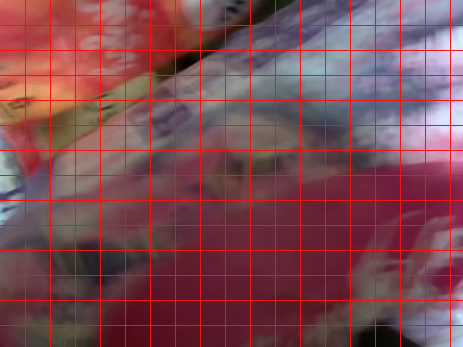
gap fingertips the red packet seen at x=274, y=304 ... 4.1 cm
